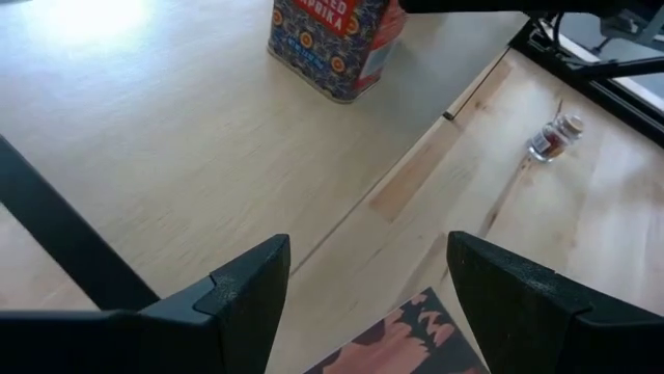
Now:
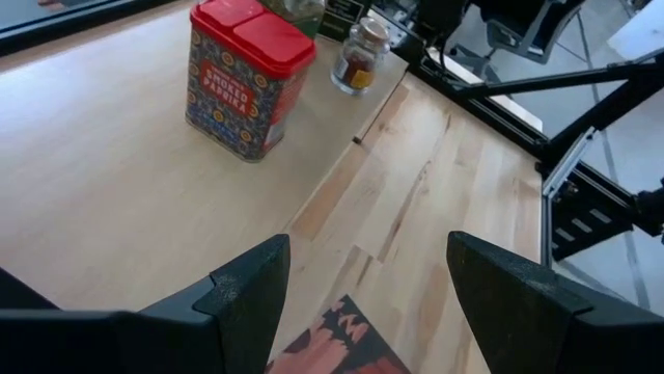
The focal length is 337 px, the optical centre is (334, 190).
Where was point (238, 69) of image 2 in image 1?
out of view
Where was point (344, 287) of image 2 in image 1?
[427, 279]
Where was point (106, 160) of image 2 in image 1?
[176, 82]
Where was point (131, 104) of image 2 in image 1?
[210, 29]
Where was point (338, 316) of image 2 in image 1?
[419, 311]
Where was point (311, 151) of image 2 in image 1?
[412, 100]
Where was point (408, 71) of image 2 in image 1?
[511, 46]
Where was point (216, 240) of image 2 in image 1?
[292, 186]
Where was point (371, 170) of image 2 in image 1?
[465, 151]
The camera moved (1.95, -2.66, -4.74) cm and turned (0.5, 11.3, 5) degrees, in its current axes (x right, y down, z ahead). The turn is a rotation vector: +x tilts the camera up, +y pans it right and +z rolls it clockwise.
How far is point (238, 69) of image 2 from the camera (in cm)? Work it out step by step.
Match in image 1: out of view, so can't triangulate
Estimated depth ~ 18.6 cm
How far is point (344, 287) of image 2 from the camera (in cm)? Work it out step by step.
Match in image 1: (427, 279)
Lens distortion: small
With the camera's turn undone = (427, 279) rotated by (-0.5, -11.3, -5) degrees = (366, 274)
Disparity in x = 366 - 344 = 22 px
Pixels from centre = 366 - 334 = 32 px
Depth = (focal length * move right - pixels from centre * move ahead) / disparity = (337 * 1.95 - 32 * (-4.74)) / 22 = (657.15 - (-151.68)) / 22 = 808.83 / 22 = 36.8 cm
